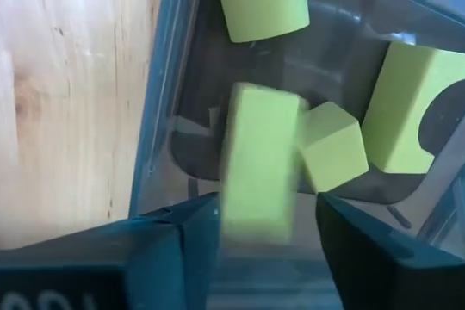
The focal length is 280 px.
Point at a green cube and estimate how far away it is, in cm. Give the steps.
Position in the image: (335, 157)
Opposite edges: (317, 107), (345, 182)
Size in pixels = √((345 − 317)² + (182 − 107)²) = 80 px
Actual size ≈ 4.0 cm
Distance from the camera = focal length × actual size / size in pixels = 280 × 4.0 / 80 = 14.0 cm
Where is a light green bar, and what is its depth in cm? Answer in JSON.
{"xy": [260, 164], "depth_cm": 11.5}
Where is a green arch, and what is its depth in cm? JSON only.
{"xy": [421, 108], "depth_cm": 12.5}
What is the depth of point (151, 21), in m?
0.117
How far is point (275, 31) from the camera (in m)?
0.110
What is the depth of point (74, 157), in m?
0.137
